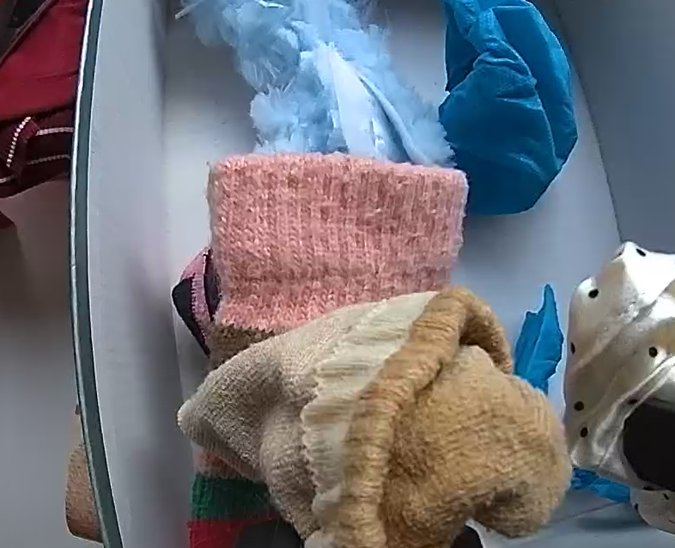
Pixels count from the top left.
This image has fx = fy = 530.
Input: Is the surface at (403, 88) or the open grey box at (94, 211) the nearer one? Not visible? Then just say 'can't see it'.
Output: open grey box at (94, 211)
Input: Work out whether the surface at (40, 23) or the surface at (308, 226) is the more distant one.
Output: surface at (40, 23)
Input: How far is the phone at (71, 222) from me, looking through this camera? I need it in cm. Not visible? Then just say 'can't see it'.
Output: can't see it
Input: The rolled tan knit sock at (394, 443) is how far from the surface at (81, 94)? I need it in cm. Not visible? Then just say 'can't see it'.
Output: 10.7
